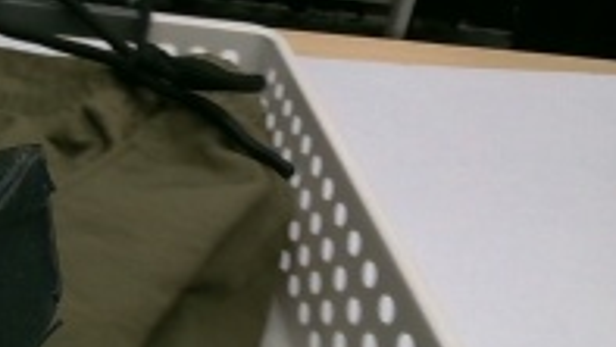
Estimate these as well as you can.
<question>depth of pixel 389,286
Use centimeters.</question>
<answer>20.0</answer>
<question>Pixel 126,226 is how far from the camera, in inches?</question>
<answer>7.3</answer>
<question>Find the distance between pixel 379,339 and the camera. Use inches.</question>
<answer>8.0</answer>
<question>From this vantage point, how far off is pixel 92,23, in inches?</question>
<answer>11.5</answer>
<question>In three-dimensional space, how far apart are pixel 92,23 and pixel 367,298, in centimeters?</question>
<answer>17.0</answer>
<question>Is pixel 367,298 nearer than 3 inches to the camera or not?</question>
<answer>no</answer>
